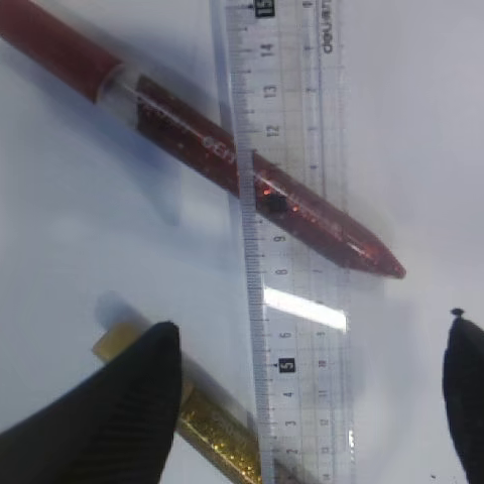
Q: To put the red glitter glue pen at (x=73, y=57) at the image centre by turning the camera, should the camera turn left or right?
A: left
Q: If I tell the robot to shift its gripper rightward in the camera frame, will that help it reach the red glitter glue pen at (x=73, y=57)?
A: no
